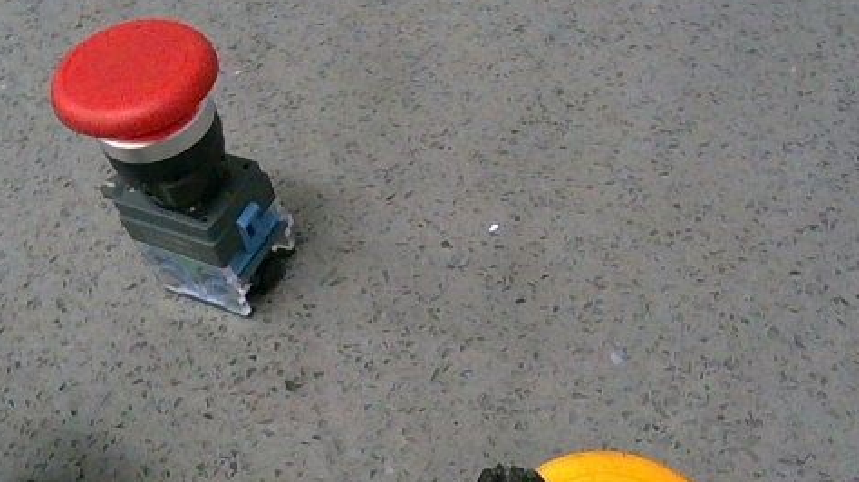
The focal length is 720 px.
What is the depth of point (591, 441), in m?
0.192
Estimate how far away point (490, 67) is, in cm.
27.2
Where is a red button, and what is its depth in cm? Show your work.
Position in the image: (140, 77)
Edge pixels: (51, 79), (214, 79)
Apparent span = 214 - 51 = 163 px
Actual span: about 3.9 cm
Depth = focal length * actual span / apparent span = 720 * 3.9 / 163 = 17.2 cm
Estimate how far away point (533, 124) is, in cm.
25.5
